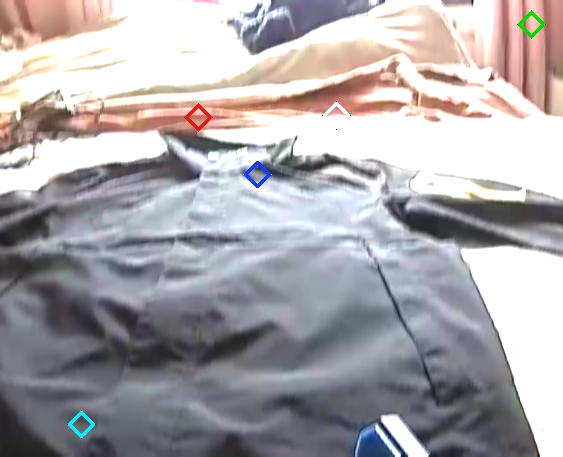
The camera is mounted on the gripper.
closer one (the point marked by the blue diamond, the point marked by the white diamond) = the point marked by the blue diamond
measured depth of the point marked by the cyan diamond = 34.9cm
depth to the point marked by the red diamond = 115.7cm
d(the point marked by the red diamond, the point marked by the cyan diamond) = 89.5cm
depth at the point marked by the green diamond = 173.3cm
